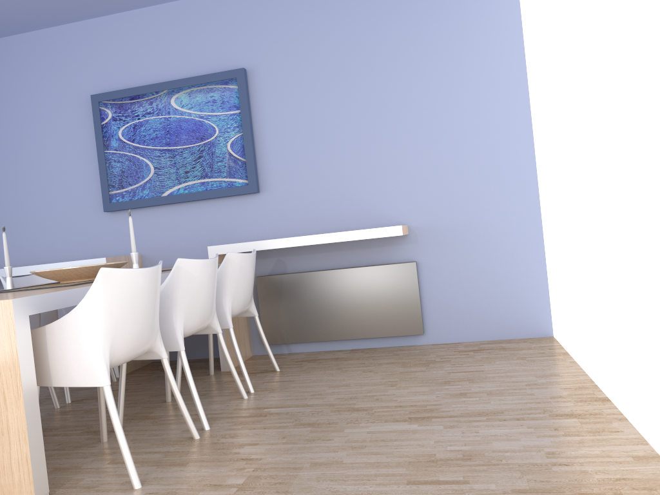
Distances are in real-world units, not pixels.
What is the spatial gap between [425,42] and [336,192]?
119 centimetres

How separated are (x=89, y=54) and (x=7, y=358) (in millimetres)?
3214

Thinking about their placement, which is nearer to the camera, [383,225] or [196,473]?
[196,473]

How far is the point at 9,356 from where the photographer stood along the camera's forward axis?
1.96m

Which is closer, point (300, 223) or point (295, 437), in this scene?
point (295, 437)

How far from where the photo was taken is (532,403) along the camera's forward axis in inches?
98.1

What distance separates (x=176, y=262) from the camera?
8.66 feet

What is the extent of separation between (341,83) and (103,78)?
1889 mm

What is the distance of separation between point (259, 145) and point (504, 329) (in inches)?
84.9

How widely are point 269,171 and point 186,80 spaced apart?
0.91 metres

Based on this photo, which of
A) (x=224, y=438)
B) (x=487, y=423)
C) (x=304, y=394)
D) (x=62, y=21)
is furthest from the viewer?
(x=62, y=21)

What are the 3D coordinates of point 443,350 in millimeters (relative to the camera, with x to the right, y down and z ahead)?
(737, 674, 3722)

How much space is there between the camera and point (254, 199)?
13.8 ft

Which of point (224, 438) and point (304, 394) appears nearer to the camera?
point (224, 438)

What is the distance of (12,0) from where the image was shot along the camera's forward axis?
3.99 meters

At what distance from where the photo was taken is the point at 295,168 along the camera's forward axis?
4137 millimetres

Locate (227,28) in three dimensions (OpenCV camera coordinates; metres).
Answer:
(-0.76, -1.61, 4.20)

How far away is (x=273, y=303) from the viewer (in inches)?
162

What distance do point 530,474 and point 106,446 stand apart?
1775mm

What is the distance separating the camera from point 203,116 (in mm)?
4195

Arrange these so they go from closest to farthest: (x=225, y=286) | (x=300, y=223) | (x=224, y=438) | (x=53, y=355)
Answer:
(x=53, y=355) → (x=224, y=438) → (x=225, y=286) → (x=300, y=223)

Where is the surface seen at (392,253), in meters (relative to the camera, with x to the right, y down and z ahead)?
(0.44, 0.04, 4.01)

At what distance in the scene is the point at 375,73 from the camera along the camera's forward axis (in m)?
3.99
